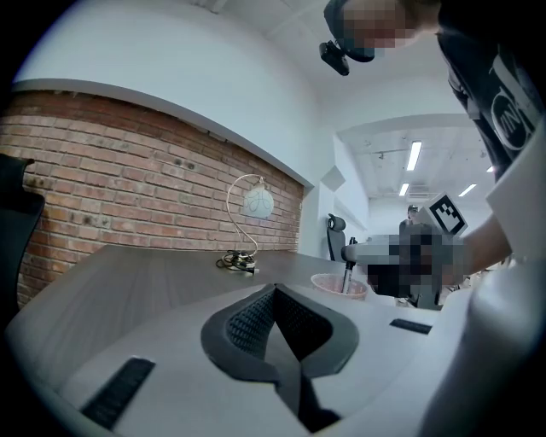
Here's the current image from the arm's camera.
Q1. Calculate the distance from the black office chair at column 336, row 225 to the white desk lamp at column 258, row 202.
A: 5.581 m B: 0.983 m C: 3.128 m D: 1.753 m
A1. B

